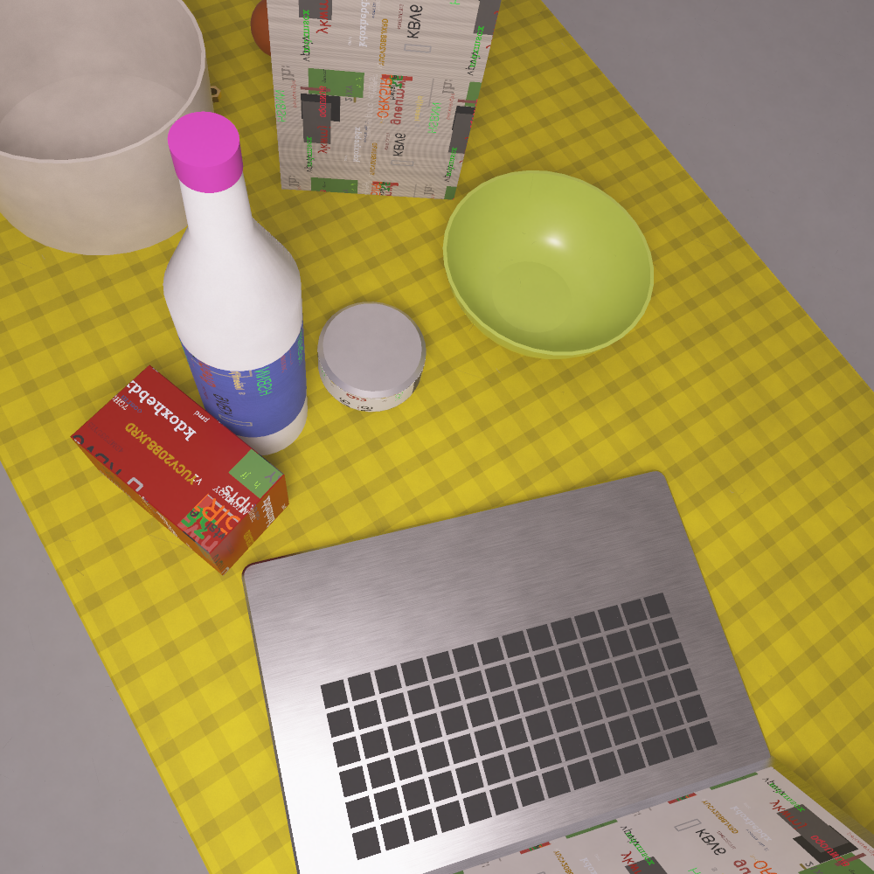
Operator: From where this photo was taken, how far away is the bowl located at (547, 264)? Reply in plain English.
Robot: From the viewpoint of this photo, the bowl located at (547, 264) is 27.3 inches away.
Operator: Report the depth value at the can located at (371, 356). Reply in plain English.
Robot: Relative to the camera, the can located at (371, 356) sits at a depth of 23.8 inches.
Operator: How far from the camera would you say the box located at (184, 468) is? Reply in plain English.
Robot: The range from the camera to the box located at (184, 468) is 20.3 inches.
Operator: What is the Euclidean distance between the spot at (683, 591) and the bowl located at (547, 264)? Reply in plain English.
Robot: A string stretched from the spot at (683, 591) to the bowl located at (547, 264) would measure 11.9 inches.
Operator: Distance of the bottle located at (234, 294) relative to the box located at (184, 468)? Reply in plain English.
Robot: Between the box located at (184, 468) and the bottle located at (234, 294), the distance is 6.2 inches.
Operator: Is the bottle located at (234, 294) or the spot at (79, 718) the nearer one? Reply in plain English.
Robot: In this photo, of the bottle located at (234, 294) and the spot at (79, 718), the one closer to the camera is the bottle located at (234, 294).
Operator: What depth does the camera see the spot at (784, 662) at? Reply in plain English.
Robot: The depth of the spot at (784, 662) is 23.5 inches.
